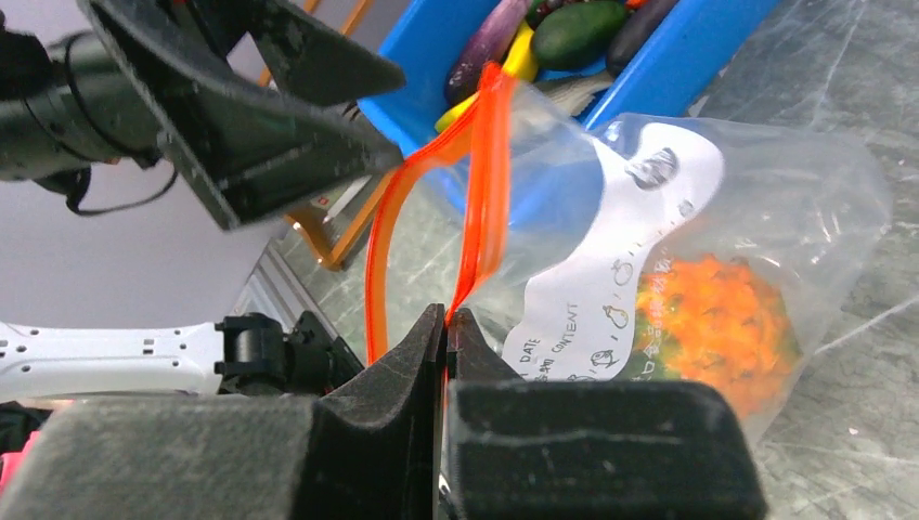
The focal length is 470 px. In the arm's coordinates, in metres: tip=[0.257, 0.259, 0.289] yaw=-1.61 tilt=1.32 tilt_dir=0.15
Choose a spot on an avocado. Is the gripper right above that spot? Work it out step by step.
Avocado: at (576, 31)
Where the gripper would land: (681, 394)
Gap right in the picture ≈ -0.027 m
Gap up in the picture ≈ 0.332 m
Picture right, in the arm's axes = (cos(yaw), sin(yaw)) = (cos(-1.61), sin(-1.61)) = (-0.039, -0.999)
Picture up, in the arm's axes = (-sin(yaw), cos(yaw)) = (0.999, -0.039)
Move = gap right × picture right + gap up × picture up = -0.027 × (-0.039, -0.999) + 0.332 × (0.999, -0.039) = (0.333, 0.014) m
Goal = tip + move = (0.257, 0.259) + (0.333, 0.014) = (0.590, 0.273) m
Distance to move = √(0.333² + 0.014²) = 0.333 m
Lined up (within 0.02 m)? 0.333 ≥ 0.02, so no
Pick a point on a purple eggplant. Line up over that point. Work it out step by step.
Purple eggplant: at (492, 38)
Where the gripper would land: (681, 394)
Gap right in the picture ≈ -0.118 m
Gap up in the picture ≈ 0.376 m
Picture right, in the arm's axes = (cos(yaw), sin(yaw)) = (cos(-1.61), sin(-1.61)) = (-0.039, -0.999)
Picture up, in the arm's axes = (-sin(yaw), cos(yaw)) = (0.999, -0.039)
Move = gap right × picture right + gap up × picture up = -0.118 × (-0.039, -0.999) + 0.376 × (0.999, -0.039) = (0.380, 0.103) m
Goal = tip + move = (0.257, 0.259) + (0.380, 0.103) = (0.637, 0.362) m
Distance to move = √(0.380² + 0.103²) = 0.394 m
Lined up before the move (within 0.02 m)? 0.394 ≥ 0.02, so no
